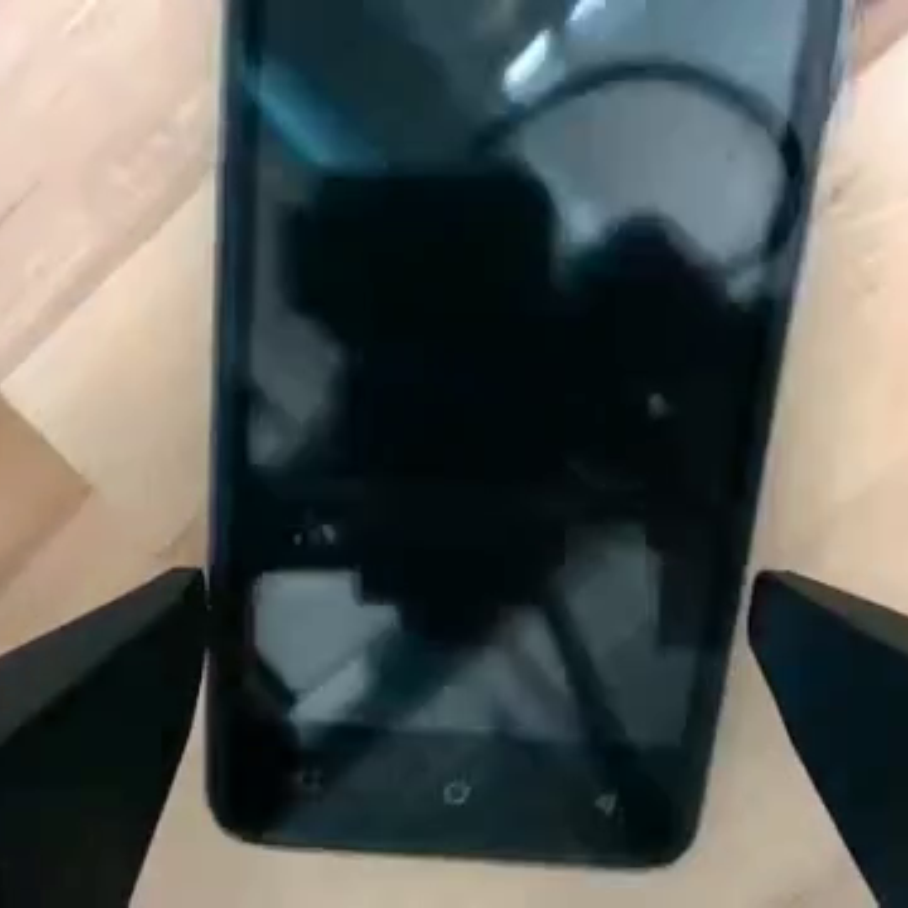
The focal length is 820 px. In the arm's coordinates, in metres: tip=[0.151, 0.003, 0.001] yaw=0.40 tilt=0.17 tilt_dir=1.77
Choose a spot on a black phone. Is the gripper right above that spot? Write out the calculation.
Black phone: at (505, 404)
Going straight down, the gripper lands at: (486, 604)
Error right in the picture: about 0.002 m
Error up in the picture: about 0.027 m
Picture right, in the arm's axes = (cos(yaw), sin(yaw)) = (cos(0.40), sin(0.40)) = (0.921, 0.389)
Picture up, in the arm's axes = (-sin(yaw), cos(yaw)) = (-0.389, 0.921)
Move = error right * picture right + error up * picture up = 0.002 * (0.921, 0.389) + 0.027 * (-0.389, 0.921) = (-0.009, 0.026) m
Goal = tip + move = (0.151, 0.003) + (-0.009, 0.026) = (0.142, 0.029) m
Length of the move = sqrt((-0.009)^2 + 0.026^2) = 0.028 m
Lined up (within 0.02 m)? 0.028 >= 0.02, so no
